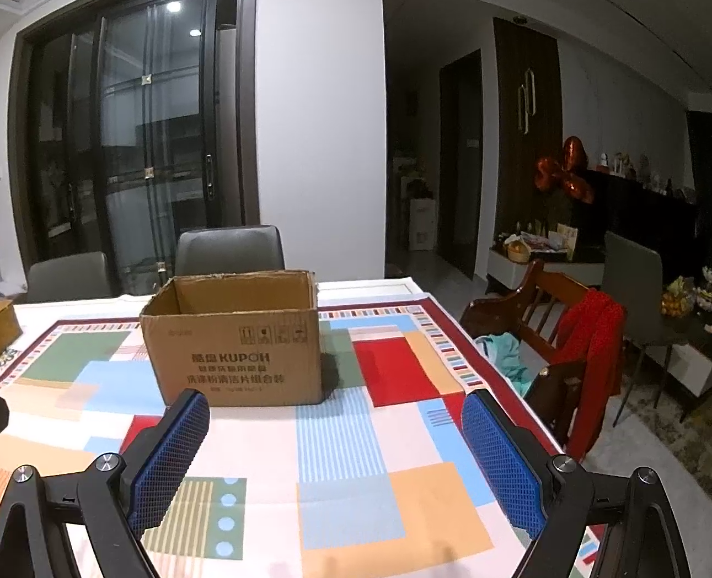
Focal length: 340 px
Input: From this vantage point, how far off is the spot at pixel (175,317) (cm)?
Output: Approximately 36.8 centimetres.
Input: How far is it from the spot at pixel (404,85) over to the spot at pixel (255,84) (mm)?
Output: Approximately 3108 millimetres.
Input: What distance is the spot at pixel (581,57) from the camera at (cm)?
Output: Approximately 198.3 centimetres.
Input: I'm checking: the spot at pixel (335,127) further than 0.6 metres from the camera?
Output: Yes.
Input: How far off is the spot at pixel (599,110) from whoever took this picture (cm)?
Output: Approximately 218.8 centimetres.
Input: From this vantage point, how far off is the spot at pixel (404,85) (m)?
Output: Approximately 3.680 metres.
